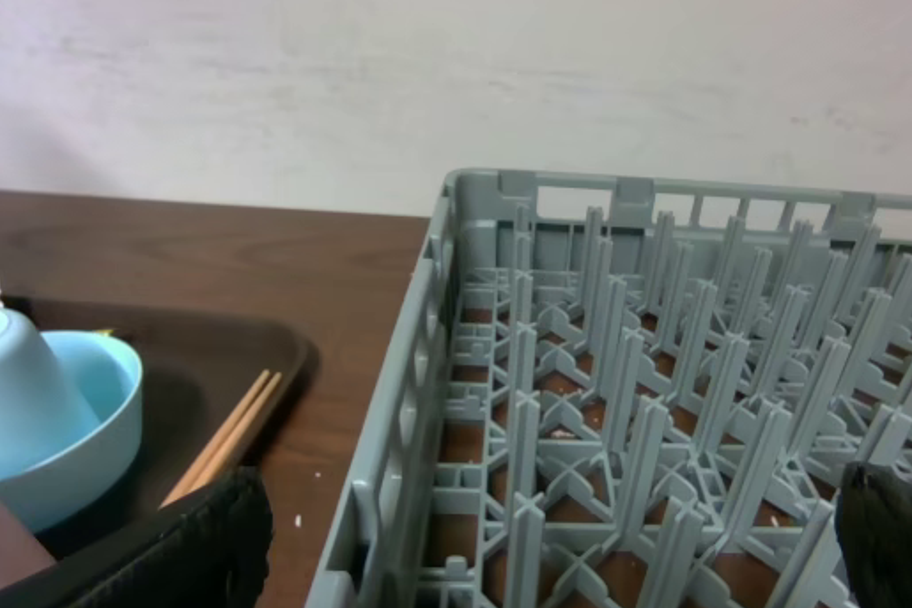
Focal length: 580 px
Hit the grey rack at [834, 364] from its left side, as seen in the image: would it move toward the picture's middle?
no
In a horizontally flipped print of this photo, which half, right or left, should you tell a friend to check for the part of the grey rack at [834, 364]?
left
